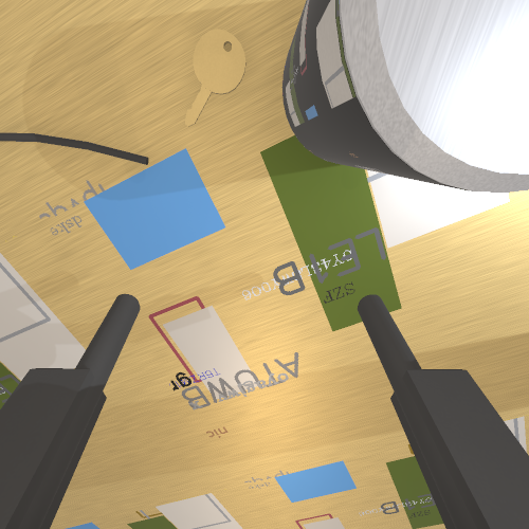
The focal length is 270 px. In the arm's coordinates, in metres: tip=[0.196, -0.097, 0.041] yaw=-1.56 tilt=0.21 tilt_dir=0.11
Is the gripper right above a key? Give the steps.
Key: at (216, 69)
Going straight down, the gripper lands at: (250, 264)
Gap right in the image ≈ -0.017 m
Gap up in the image ≈ 0.106 m
Image right, in the arm's axes = (cos(yaw), sin(yaw)) = (cos(-1.56), sin(-1.56)) = (0.011, -1.000)
Image up, in the arm's axes = (-sin(yaw), cos(yaw)) = (1.000, 0.011)
Move = gap right · image right + gap up · image up = -0.017 · (0.011, -1.000) + 0.106 · (1.000, 0.011) = (0.106, 0.018) m
Target = tip + move = (0.196, -0.097) + (0.106, 0.018) = (0.302, -0.079) m
Length of the move = √(0.106² + 0.018²) = 0.108 m
Lined up (within 0.02 m)? 0.108 ≥ 0.02, so no
